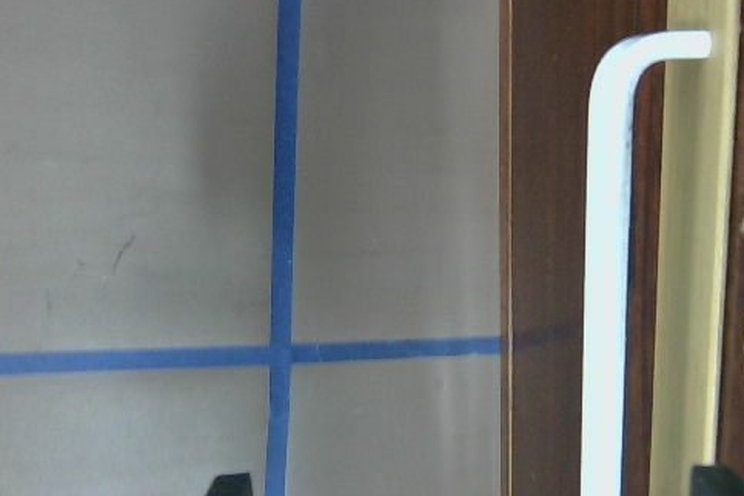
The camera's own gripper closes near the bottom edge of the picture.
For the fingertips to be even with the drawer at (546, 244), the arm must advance 6.4 inches.
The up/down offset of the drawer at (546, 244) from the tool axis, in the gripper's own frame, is 1.3 inches up.
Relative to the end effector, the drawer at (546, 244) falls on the right.
